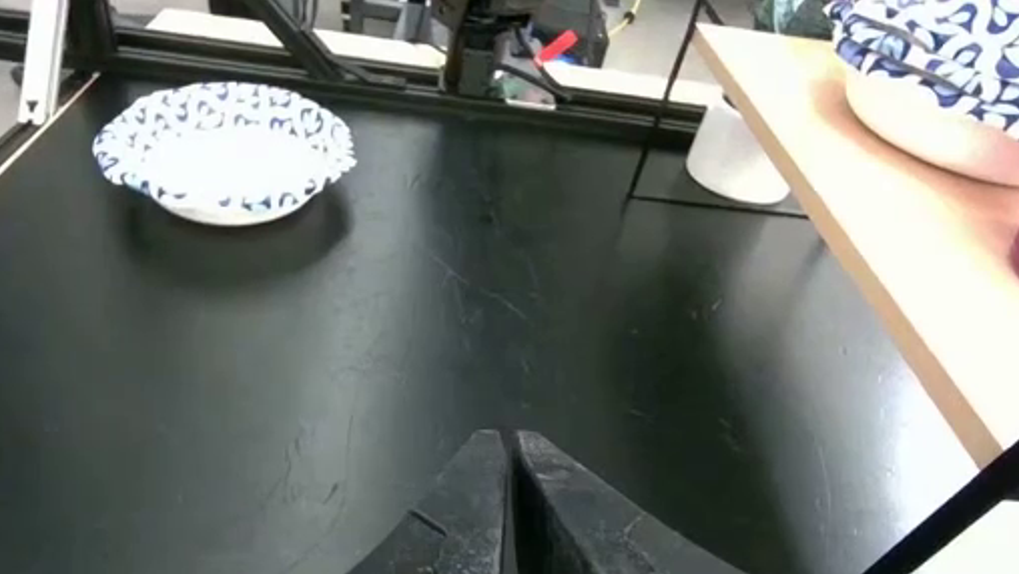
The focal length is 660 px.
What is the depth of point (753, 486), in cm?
36.7
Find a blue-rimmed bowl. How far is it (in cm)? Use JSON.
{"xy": [231, 149], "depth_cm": 54.1}
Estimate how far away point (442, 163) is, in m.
0.590
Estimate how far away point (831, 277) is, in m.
0.533
